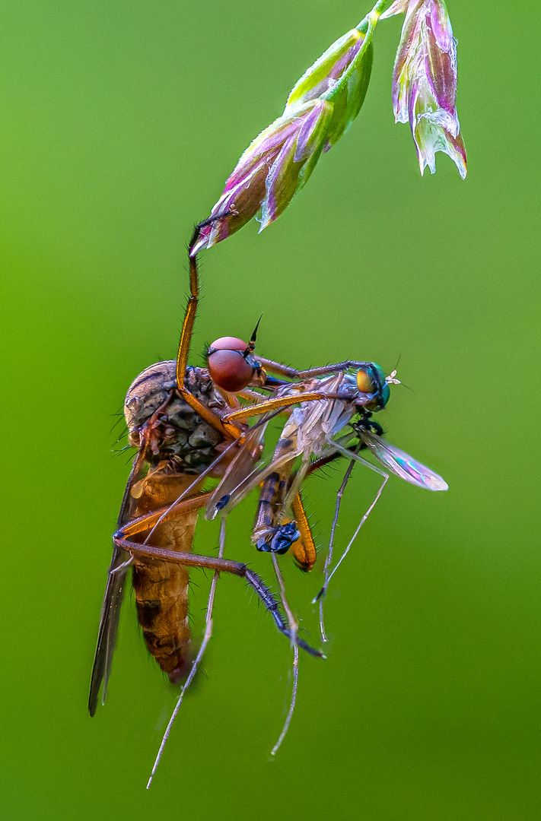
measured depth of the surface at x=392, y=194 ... 3.8 centimeters
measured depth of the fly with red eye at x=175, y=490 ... 3.2 centimeters
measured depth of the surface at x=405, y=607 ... 3.6 centimeters
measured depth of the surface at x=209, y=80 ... 4.2 centimeters
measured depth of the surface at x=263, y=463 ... 2.6 centimeters
